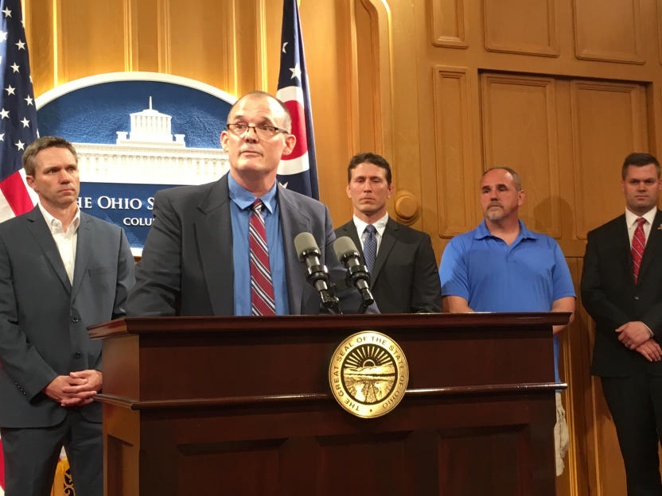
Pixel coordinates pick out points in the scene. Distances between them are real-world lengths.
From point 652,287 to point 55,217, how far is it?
2.75 m

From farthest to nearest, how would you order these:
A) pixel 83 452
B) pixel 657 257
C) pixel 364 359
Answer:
1. pixel 657 257
2. pixel 83 452
3. pixel 364 359

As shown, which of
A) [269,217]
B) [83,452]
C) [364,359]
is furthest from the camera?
[83,452]

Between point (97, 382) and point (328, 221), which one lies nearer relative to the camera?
point (328, 221)

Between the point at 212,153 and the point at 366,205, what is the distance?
0.92 meters

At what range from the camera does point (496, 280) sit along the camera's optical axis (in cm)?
397

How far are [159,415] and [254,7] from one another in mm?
3161

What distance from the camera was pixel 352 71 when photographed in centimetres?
446

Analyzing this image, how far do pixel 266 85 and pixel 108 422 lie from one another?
262 centimetres

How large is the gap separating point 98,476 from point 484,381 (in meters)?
1.78

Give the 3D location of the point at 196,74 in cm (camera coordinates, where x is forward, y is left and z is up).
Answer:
(433, 69, 89)

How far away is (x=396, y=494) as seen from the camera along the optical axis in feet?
6.14

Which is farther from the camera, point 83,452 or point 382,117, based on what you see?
point 382,117

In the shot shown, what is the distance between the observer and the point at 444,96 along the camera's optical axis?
4.57m

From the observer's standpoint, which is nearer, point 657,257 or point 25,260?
point 25,260

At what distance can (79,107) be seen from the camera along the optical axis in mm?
4092

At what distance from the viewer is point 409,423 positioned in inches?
74.7

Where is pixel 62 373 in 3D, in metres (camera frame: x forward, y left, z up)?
(3.19, 1.01, -0.47)

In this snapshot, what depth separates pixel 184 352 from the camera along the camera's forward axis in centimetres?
177

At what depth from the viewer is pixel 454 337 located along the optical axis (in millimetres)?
1961

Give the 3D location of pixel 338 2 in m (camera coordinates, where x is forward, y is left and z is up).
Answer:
(4.58, -0.04, 1.33)

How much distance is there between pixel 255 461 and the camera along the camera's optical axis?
5.88 ft

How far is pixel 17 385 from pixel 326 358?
5.72 ft
